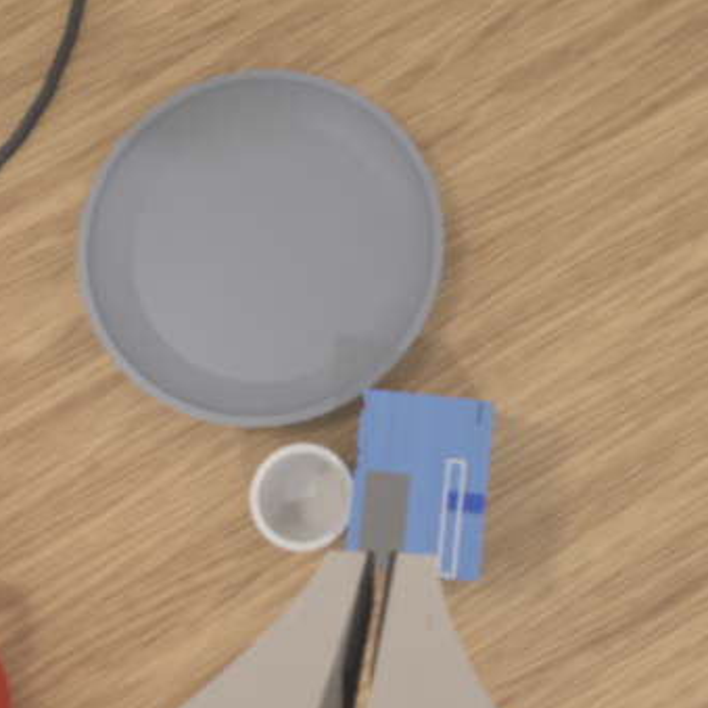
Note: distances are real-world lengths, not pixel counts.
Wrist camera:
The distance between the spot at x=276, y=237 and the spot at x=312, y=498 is 13.3cm.
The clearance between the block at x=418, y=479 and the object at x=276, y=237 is 0.5cm.
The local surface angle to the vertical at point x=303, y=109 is 62°.
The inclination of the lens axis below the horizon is 79°.
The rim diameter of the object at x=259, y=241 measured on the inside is 17.3cm.
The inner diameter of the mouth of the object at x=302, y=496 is 4.0cm.
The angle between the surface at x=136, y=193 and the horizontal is 25°.
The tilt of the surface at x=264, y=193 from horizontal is 0°.
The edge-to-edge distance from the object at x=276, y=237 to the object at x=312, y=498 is 1.4cm.
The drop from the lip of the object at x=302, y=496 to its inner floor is 3.0cm.
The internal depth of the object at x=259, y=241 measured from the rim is 1.3cm.
